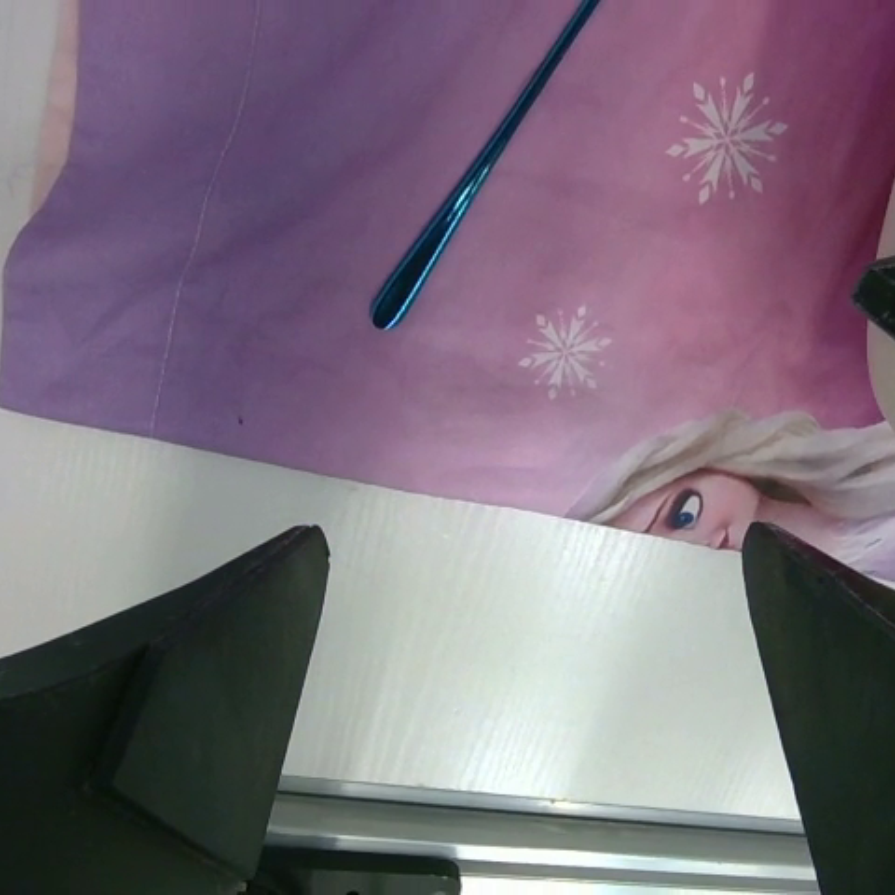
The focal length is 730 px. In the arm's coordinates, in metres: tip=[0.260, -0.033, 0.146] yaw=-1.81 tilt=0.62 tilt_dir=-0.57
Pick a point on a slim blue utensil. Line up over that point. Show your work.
Slim blue utensil: at (396, 297)
Going straight down, the gripper lands at: (457, 405)
Error right in the picture ≈ -0.020 m
Error up in the picture ≈ 0.040 m
Picture right, in the arm's axes = (cos(yaw), sin(yaw)) = (cos(-1.81), sin(-1.81)) = (-0.237, -0.972)
Picture up, in the arm's axes = (-sin(yaw), cos(yaw)) = (0.972, -0.237)
Move = error right × picture right + error up × picture up = -0.020 × (-0.237, -0.972) + 0.040 × (0.972, -0.237) = (0.044, 0.010) m
Target = tip + move = (0.260, -0.033) + (0.044, 0.010) = (0.304, -0.023) m
Length of the move = √(0.044² + 0.010²) = 0.045 m
Lined up already (within 0.02 m)? 0.045 ≥ 0.02, so no
